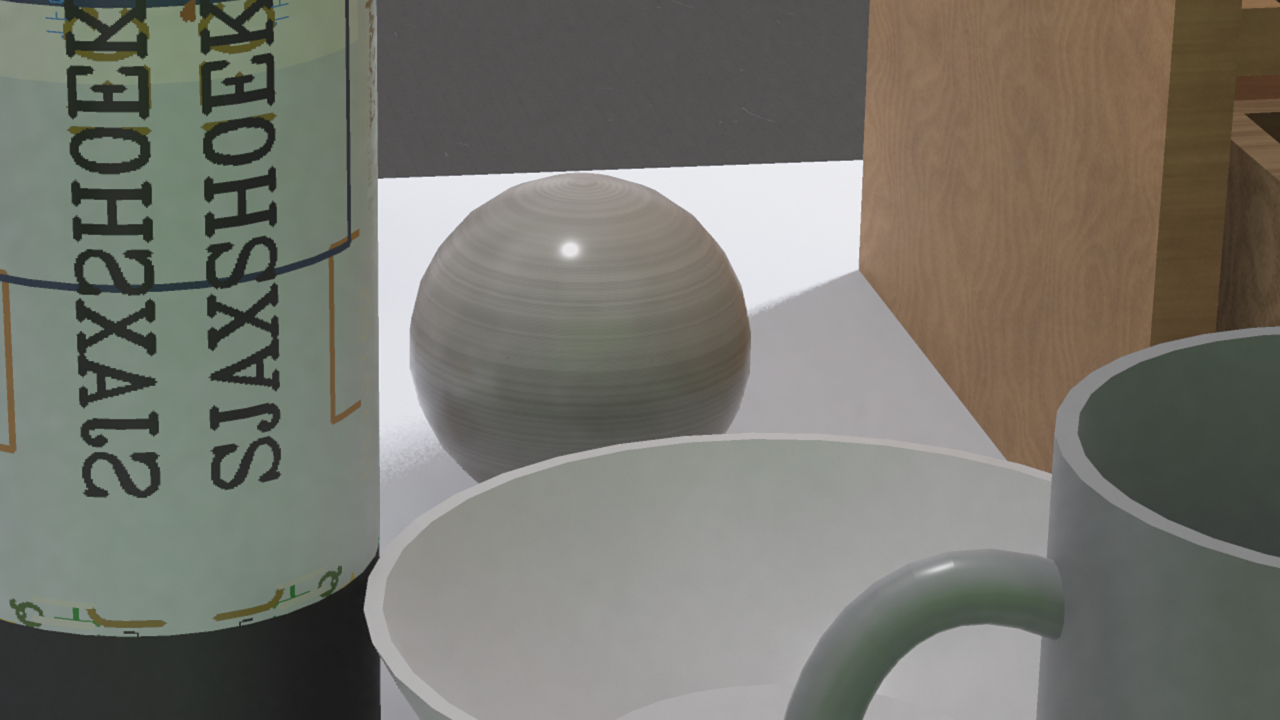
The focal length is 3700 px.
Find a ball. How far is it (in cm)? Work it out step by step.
Location: (576, 325)
Endpoints: (409, 351), (740, 283)
Apparent size = sqrt((740 - 409)**2 + (351 - 283)**2) = 338 px
Actual size ~ 6.5 cm
Depth = focal length * actual size / apparent size = 3700 * 6.5 / 338 = 71.2 cm
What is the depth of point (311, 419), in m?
0.581
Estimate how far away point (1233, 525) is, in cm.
53.4
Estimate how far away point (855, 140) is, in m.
3.248
